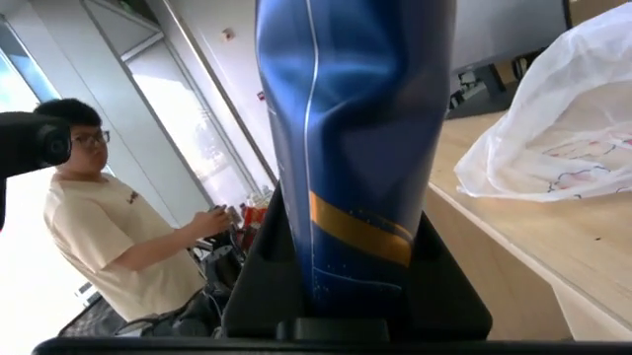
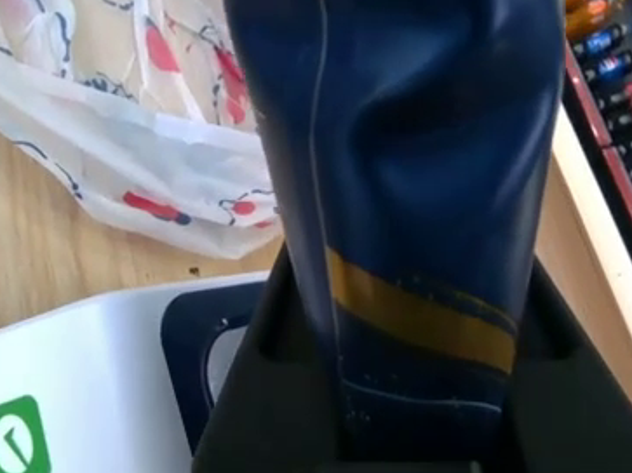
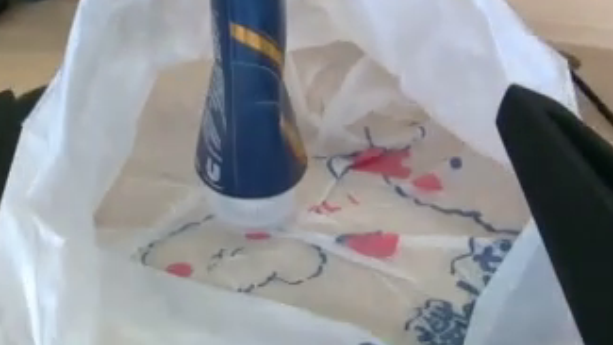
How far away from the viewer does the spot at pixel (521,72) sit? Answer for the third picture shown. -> It's about 32.6cm away.
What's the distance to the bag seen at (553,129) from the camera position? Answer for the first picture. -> Estimated at 51.4cm.
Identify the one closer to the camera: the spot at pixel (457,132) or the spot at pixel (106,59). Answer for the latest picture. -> the spot at pixel (106,59)
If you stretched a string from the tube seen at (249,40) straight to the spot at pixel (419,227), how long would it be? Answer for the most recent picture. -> Close to 13.8cm.
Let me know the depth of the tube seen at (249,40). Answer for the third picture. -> About 24.3cm from the camera.
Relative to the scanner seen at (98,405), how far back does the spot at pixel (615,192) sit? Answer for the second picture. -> I'd say 165.8cm.
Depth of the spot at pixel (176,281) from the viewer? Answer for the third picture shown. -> 28.2cm, roughly.
